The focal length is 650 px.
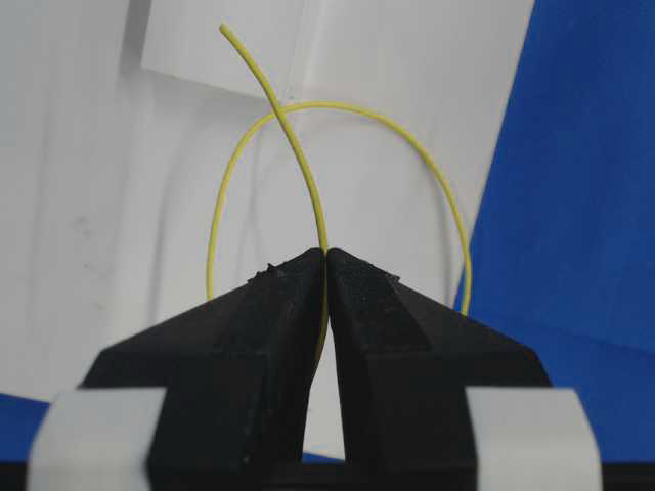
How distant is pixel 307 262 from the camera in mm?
142

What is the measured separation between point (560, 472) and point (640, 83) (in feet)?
0.843

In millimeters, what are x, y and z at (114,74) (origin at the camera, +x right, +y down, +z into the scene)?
(-81, -67, 260)

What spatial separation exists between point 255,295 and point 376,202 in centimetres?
17.5

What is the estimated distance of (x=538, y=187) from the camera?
11.06 inches

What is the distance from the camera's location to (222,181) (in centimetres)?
26.3

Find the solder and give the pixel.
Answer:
(298, 153)

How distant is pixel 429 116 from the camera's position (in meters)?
0.272

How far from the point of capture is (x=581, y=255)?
0.940 feet

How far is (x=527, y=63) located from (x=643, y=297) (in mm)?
116

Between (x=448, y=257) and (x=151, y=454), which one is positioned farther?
(x=448, y=257)

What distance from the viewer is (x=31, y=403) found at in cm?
28.7

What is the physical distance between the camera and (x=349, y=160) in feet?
0.895

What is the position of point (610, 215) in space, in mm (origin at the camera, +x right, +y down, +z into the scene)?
(129, -12, 284)

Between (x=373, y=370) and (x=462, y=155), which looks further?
(x=462, y=155)

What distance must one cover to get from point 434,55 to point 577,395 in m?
0.166

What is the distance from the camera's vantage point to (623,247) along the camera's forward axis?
286 mm

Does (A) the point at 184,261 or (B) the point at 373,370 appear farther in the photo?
(A) the point at 184,261
